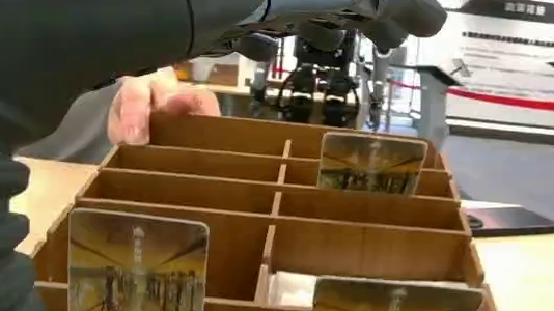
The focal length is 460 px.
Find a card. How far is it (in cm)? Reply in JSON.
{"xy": [136, 254], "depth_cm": 17.8}
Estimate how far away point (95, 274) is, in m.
0.178
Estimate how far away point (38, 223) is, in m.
0.427
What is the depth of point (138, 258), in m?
0.178
